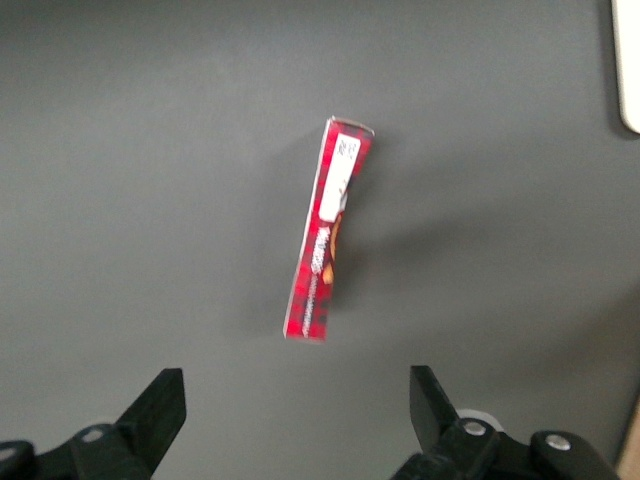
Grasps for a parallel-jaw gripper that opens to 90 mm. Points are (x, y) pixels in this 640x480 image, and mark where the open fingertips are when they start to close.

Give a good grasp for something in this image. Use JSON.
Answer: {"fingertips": [[293, 229], [346, 240]]}

